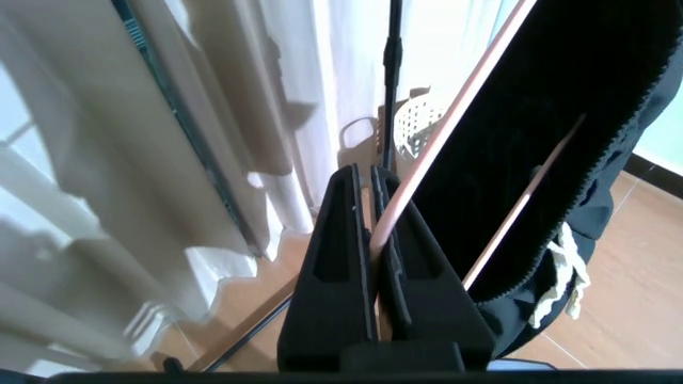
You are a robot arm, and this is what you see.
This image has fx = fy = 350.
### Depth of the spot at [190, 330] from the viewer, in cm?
114.5 cm

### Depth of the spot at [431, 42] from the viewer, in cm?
122.6 cm

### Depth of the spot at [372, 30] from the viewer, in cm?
95.0 cm

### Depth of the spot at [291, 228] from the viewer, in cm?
128.3 cm

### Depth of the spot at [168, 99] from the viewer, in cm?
65.5 cm

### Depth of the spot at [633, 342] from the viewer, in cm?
105.9 cm

